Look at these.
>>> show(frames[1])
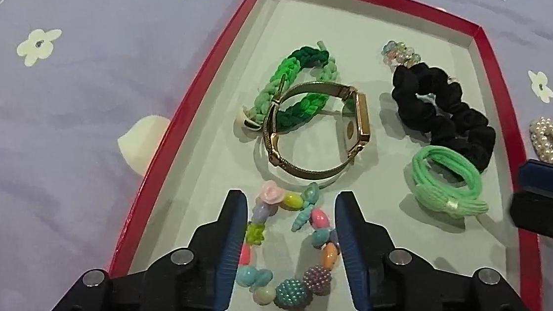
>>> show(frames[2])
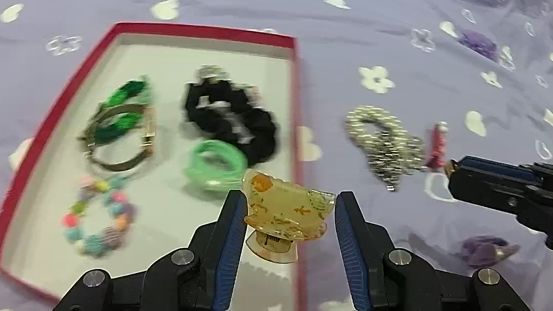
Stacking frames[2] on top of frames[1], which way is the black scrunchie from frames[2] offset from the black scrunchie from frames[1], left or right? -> left
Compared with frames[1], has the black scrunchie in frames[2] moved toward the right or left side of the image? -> left
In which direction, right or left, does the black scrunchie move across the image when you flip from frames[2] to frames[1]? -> right
